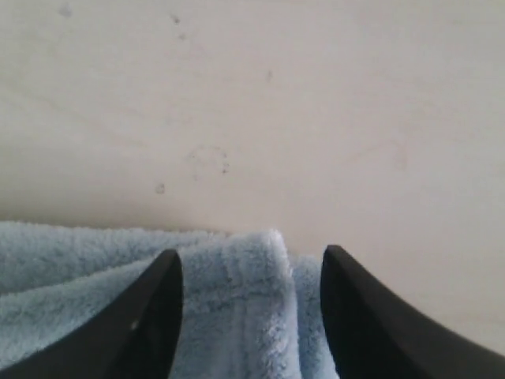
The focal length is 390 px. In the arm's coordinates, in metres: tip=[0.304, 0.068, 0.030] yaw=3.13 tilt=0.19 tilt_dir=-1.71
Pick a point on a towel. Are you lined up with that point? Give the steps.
Towel: at (236, 307)
Where the gripper would land: (247, 253)
Offset right in the picture ≈ -0.004 m
Offset up in the picture ≈ -0.018 m
Picture right, in the arm's axes = (cos(yaw), sin(yaw)) = (cos(3.13), sin(3.13)) = (-1.000, 0.012)
Picture up, in the arm's axes = (-sin(yaw), cos(yaw)) = (-0.012, -1.000)
Move = offset right × picture right + offset up × picture up = -0.004 × (-1.000, 0.012) + (-0.018) × (-0.012, -1.000) = (0.004, 0.018) m
Target = tip + move = (0.304, 0.068) + (0.004, 0.018) = (0.308, 0.086) m
Distance to move = √(0.004² + 0.018²) = 0.018 m
Lined up (within 0.02 m)? 0.018 < 0.02, so yes
